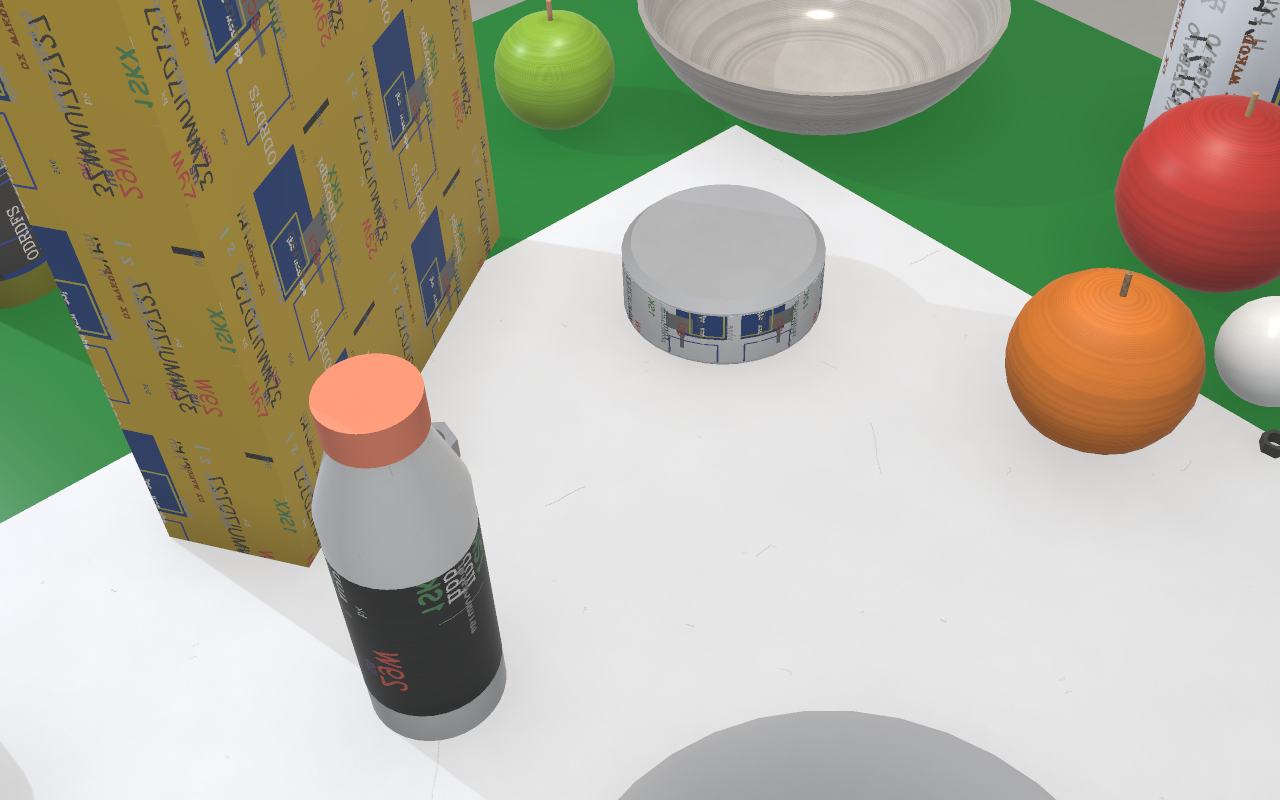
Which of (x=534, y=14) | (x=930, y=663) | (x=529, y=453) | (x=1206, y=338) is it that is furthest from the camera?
(x=534, y=14)

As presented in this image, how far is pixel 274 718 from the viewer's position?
0.43 m

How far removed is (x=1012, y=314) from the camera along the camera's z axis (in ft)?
1.84

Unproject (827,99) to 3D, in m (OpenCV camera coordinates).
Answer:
(0.084, -0.135, 0.592)

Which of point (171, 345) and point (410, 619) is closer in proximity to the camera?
point (410, 619)

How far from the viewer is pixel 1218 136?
20.51 inches

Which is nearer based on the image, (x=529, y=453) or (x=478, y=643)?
(x=478, y=643)

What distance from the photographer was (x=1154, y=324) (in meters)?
0.46

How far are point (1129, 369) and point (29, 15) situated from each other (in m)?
0.36

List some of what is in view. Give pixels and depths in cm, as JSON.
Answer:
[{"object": "can", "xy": [723, 274], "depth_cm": 53.2}, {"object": "bowl", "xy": [824, 56], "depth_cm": 70.5}]

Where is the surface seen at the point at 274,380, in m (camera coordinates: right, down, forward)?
(-0.118, -0.006, 0.427)

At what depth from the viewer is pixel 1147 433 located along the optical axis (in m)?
0.47

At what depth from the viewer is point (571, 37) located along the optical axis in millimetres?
634

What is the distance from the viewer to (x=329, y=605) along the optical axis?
46.5 centimetres

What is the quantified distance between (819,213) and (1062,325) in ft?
0.56

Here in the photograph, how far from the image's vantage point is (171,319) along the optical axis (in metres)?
0.40

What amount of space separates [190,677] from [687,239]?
256mm

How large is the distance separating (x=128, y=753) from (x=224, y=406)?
117mm
